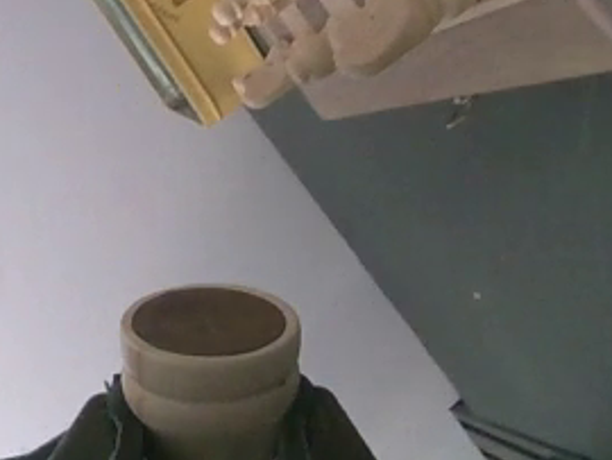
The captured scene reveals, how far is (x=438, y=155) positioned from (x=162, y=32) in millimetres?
223

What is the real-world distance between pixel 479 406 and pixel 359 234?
6.40 inches

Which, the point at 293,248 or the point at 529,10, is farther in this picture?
the point at 293,248

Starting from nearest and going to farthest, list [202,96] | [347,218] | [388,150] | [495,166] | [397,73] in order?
1. [397,73]
2. [495,166]
3. [388,150]
4. [202,96]
5. [347,218]

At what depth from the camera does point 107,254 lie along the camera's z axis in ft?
2.672

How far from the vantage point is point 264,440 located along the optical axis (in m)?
0.083

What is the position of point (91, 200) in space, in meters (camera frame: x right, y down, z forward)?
(-0.200, -0.027, 0.817)

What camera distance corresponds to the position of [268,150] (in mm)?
833

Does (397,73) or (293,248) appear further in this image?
(293,248)

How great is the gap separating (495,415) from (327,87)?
1.274 ft

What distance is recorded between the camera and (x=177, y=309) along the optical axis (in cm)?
9.2

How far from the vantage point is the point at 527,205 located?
14.41 inches

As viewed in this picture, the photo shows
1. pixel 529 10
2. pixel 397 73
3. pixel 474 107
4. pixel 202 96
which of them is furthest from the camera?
pixel 202 96

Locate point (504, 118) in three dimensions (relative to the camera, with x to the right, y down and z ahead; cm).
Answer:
(7.0, -4.0, 32.6)

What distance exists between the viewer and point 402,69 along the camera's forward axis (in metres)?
0.305

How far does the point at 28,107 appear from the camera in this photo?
0.818m

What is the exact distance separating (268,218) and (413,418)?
0.217 metres

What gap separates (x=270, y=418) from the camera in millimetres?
83

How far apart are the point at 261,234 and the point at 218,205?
4.8cm

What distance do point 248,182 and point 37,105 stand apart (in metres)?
0.215

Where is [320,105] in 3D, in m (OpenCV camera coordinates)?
(0.007, -0.061, 0.431)

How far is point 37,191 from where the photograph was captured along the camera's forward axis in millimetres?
813

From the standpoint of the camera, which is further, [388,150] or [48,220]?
[48,220]
